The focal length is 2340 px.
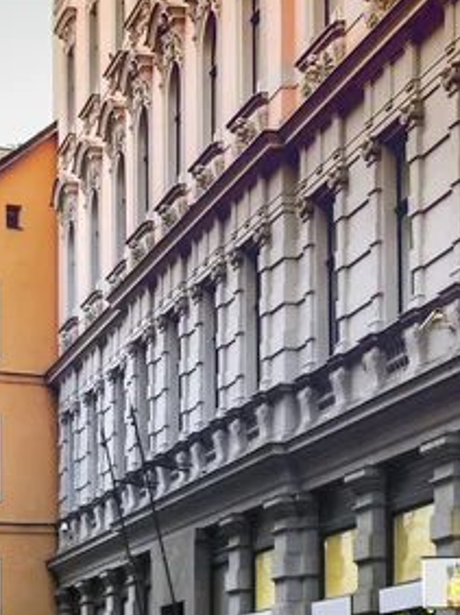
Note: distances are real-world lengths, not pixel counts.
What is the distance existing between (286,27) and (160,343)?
9792 mm

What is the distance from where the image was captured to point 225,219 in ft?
125

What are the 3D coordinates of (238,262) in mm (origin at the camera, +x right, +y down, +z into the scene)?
(139, -715, 37400)

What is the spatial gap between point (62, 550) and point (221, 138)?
730 inches

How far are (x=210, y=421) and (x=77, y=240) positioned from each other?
1599cm

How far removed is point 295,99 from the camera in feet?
114

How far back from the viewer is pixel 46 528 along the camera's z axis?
2238 inches

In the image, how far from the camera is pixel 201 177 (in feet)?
132

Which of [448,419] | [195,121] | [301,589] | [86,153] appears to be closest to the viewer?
[448,419]

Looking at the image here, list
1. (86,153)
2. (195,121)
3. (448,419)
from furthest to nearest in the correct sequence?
(86,153)
(195,121)
(448,419)

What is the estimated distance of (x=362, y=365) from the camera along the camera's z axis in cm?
3065

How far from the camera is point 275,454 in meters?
33.8

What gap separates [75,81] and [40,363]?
7.36 m

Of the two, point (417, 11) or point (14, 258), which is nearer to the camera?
point (417, 11)

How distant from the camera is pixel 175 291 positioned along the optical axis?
4208cm

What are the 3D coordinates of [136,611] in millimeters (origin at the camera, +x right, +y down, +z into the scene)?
(-1835, 5954, 45709)

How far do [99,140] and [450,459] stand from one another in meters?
25.5

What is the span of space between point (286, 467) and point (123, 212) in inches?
624

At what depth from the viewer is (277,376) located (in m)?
34.4

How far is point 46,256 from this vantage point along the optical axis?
5835 cm

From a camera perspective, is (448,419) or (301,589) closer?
(448,419)

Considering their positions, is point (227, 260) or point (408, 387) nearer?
point (408, 387)

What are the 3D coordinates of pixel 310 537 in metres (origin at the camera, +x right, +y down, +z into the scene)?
(1.16, 3.32, 33.74)
